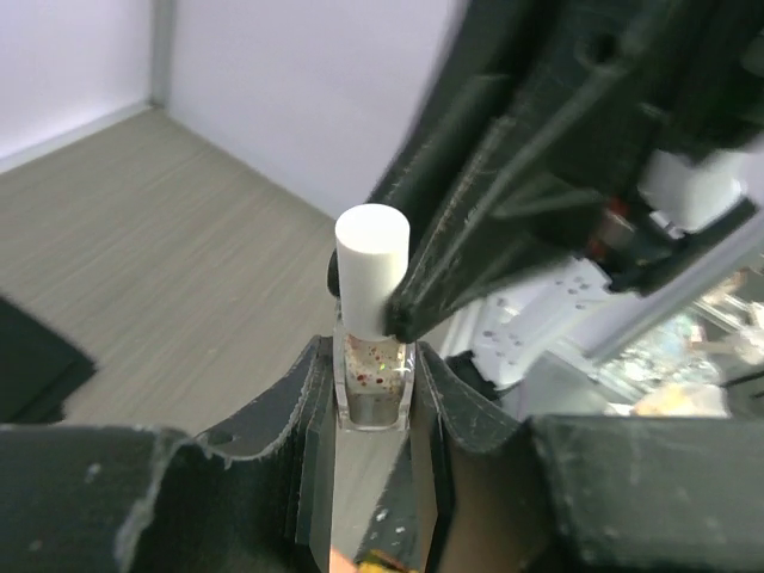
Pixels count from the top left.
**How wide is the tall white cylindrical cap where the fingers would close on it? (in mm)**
14 mm

